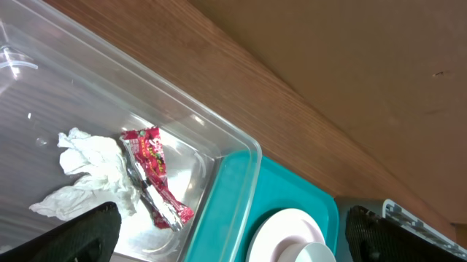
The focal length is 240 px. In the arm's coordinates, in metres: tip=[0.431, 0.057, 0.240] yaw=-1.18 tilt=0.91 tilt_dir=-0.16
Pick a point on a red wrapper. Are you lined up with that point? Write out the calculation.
Red wrapper: pixel (143, 138)
Going straight down, the gripper lands at: (124, 203)
Offset right in the picture ≈ 0.010 m
Offset up in the picture ≈ 0.078 m
Picture right, in the arm's axes = (cos(yaw), sin(yaw)) = (cos(-1.18), sin(-1.18)) = (0.381, -0.925)
Picture up, in the arm's axes = (-sin(yaw), cos(yaw)) = (0.925, 0.381)
Move = offset right · picture right + offset up · picture up = 0.010 · (0.381, -0.925) + 0.078 · (0.925, 0.381) = (0.076, 0.020) m
Target = tip + move = (0.431, 0.057) + (0.076, 0.020) = (0.507, 0.077) m
Distance to move = √(0.076² + 0.020²) = 0.079 m
Lined up (within 0.02 m)? 0.079 ≥ 0.02, so no
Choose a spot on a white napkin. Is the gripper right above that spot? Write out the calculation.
White napkin: pixel (91, 156)
Going straight down, the gripper lands at: (124, 203)
Offset right in the picture ≈ -0.043 m
Offset up in the picture ≈ 0.051 m
Picture right, in the arm's axes = (cos(yaw), sin(yaw)) = (cos(-1.18), sin(-1.18)) = (0.381, -0.925)
Picture up, in the arm's axes = (-sin(yaw), cos(yaw)) = (0.925, 0.381)
Move = offset right · picture right + offset up · picture up = -0.043 · (0.381, -0.925) + 0.051 · (0.925, 0.381) = (0.031, 0.059) m
Target = tip + move = (0.431, 0.057) + (0.031, 0.059) = (0.462, 0.116) m
Distance to move = √(0.031² + 0.059²) = 0.067 m
Lined up (within 0.02 m)? 0.067 ≥ 0.02, so no
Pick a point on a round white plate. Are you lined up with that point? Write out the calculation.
Round white plate: pixel (289, 228)
Going straight down, the gripper lands at: (124, 203)
Offset right in the picture ≈ 0.280 m
Offset up in the picture ≈ -0.043 m
Picture right, in the arm's axes = (cos(yaw), sin(yaw)) = (cos(-1.18), sin(-1.18)) = (0.381, -0.925)
Picture up, in the arm's axes = (-sin(yaw), cos(yaw)) = (0.925, 0.381)
Move = offset right · picture right + offset up · picture up = 0.280 · (0.381, -0.925) + (-0.043) · (0.925, 0.381) = (0.067, -0.275) m
Target = tip + move = (0.431, 0.057) + (0.067, -0.275) = (0.498, -0.218) m
Distance to move = √(0.067² + (-0.275)²) = 0.283 m
Lined up (within 0.02 m)? 0.283 ≥ 0.02, so no
